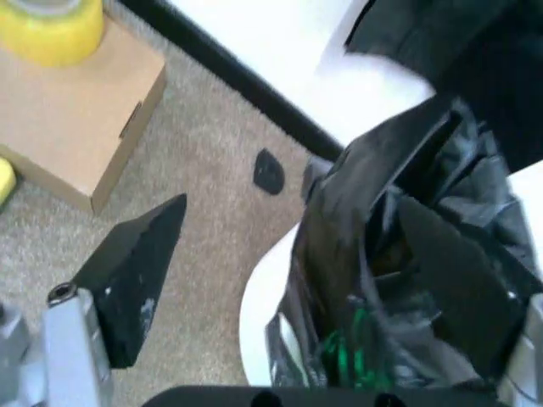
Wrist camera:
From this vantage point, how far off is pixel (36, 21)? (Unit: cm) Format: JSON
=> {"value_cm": 28.8}
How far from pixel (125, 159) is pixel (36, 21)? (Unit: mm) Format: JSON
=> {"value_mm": 139}
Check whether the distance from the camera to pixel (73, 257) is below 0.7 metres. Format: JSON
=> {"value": true}
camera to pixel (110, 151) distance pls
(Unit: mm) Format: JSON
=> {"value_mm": 326}
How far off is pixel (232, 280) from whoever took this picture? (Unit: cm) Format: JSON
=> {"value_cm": 41.3}
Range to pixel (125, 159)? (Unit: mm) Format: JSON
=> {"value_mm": 372}
